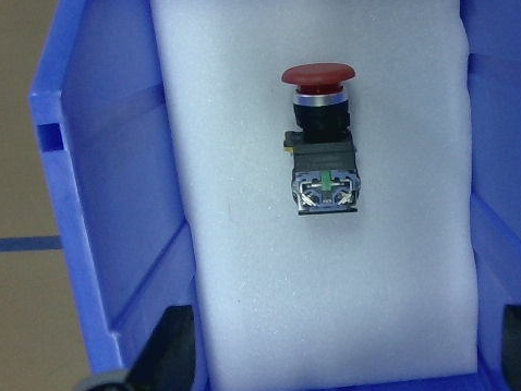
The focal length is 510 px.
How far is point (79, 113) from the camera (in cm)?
19.3
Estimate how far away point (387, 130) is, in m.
0.29
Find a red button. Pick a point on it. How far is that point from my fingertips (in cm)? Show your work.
Where the fingertips would meet: pixel (352, 314), depth ≈ 16.0 cm
Red button: pixel (318, 77), depth ≈ 25.0 cm
Forward = object depth - fingertip depth = 25.0 - 16.0 = 9.0 cm
Right of the fingertips ≈ -1.0 cm
Down from the fingertips ≈ -8.5 cm
Total distance = √(forward² + right² + down²) = √(9.0² + (-1.0)² + (-8.5)²) = 12.4 cm
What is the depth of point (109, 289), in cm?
20.5
